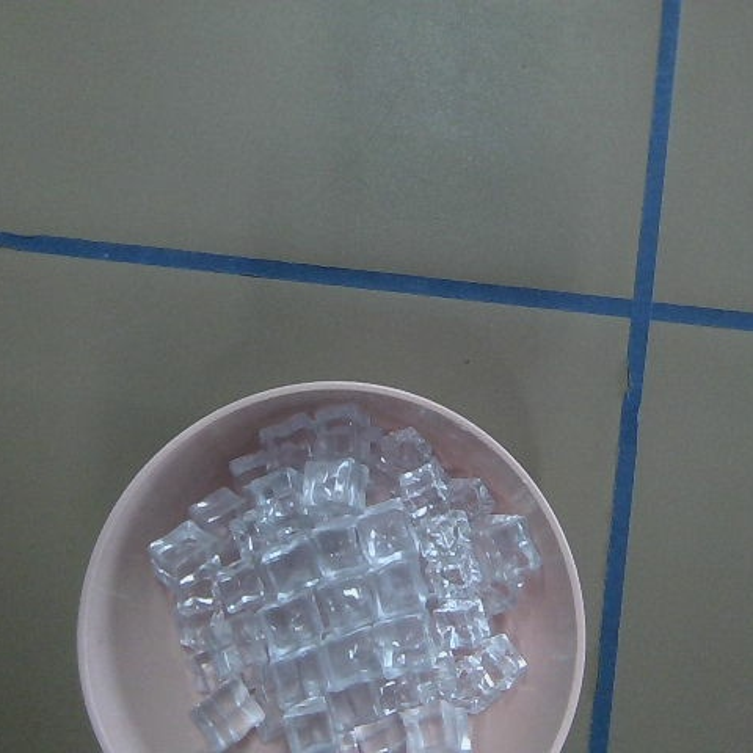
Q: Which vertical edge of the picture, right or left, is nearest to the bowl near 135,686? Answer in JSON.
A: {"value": "left"}
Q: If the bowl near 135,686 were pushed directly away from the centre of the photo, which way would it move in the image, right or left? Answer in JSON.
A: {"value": "left"}
